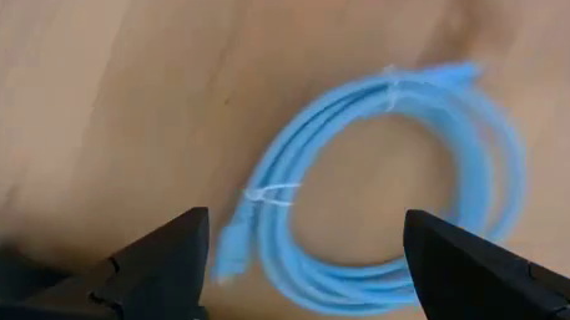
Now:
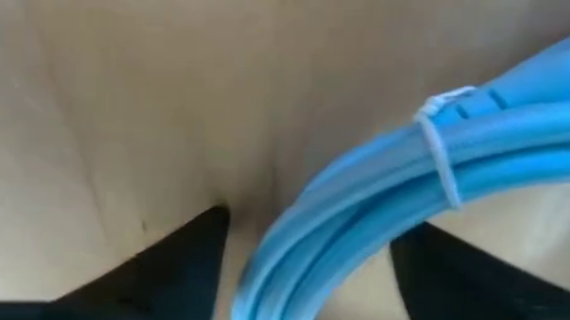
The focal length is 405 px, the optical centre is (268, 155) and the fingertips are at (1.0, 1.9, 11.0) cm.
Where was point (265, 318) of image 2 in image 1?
[274, 171]
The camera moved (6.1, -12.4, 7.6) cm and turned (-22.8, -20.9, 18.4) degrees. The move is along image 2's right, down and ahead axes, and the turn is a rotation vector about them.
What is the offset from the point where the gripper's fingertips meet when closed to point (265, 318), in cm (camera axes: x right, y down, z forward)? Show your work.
In image 1: (274, 171)
Lens distortion: small
With the camera's turn undone = (274, 171) rotated by (22.8, 20.9, -18.4) degrees = (412, -31)
Shift in y = -31 - 318 = -349 px
Pixels from centre = -31 - 155 = -186 px
Depth = (focal length × move down - pixels from centre × move ahead) / shift = (405 × (-12.4) - (-186) × 7.6) / (-349) = (-5022 - (-1413.6)) / (-349) = -3608.4 / (-349) = 10.3 cm
Right of the camera = (x - centre x) × depth / focal length = (265 - 268) × 10.3 / 405 = -0.1 cm
Down from the camera = (y - centre y) × depth / focal length = (318 - 155) × 10.3 / 405 = 4.1 cm
Offset = (right, down, depth) - fingertips = (-0.1, 4.1, 10.3) - (1.0, 1.9, 11.0) = (-1.1, 2.2, -0.7) cm
Between the fingers? no
